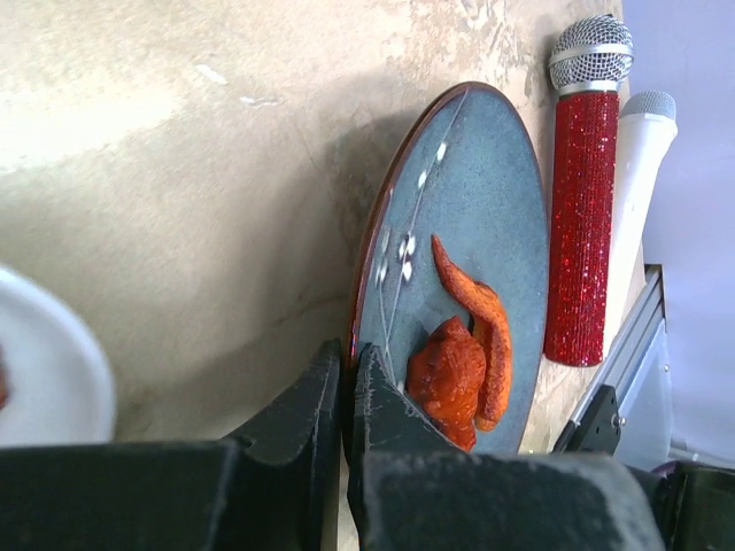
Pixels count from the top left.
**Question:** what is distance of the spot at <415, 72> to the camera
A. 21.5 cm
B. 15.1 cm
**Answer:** A

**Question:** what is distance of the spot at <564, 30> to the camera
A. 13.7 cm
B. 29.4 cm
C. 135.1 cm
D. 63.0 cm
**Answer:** B

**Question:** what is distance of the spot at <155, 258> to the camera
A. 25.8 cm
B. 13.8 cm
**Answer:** B

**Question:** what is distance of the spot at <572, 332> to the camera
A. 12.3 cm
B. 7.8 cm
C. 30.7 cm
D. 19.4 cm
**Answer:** C

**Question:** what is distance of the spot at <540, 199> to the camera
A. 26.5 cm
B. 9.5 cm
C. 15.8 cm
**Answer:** A

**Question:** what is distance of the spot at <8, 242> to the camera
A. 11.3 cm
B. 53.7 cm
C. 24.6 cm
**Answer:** A

